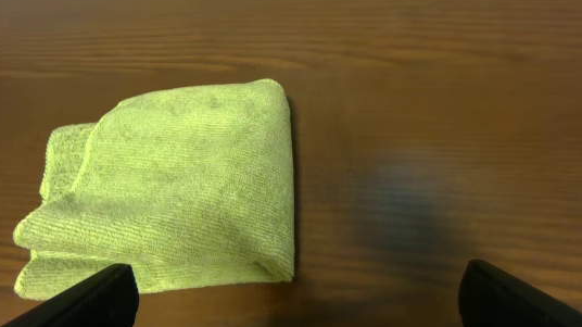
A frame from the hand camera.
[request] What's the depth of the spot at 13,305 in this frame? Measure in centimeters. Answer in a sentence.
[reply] From the viewpoint of this photo, the spot at 13,305 is 20.5 centimeters away.
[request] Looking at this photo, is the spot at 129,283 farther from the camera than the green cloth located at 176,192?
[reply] No.
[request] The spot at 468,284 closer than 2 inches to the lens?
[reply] No.
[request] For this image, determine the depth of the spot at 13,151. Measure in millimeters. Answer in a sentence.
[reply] In this image, the depth of the spot at 13,151 is roughly 275 millimeters.
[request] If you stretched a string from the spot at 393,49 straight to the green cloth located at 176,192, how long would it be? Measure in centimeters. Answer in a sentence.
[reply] As the crow flies, the spot at 393,49 to the green cloth located at 176,192 is 21.3 centimeters.
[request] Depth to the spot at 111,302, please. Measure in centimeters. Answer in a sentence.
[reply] The camera sees the spot at 111,302 at a depth of 8.4 centimeters.
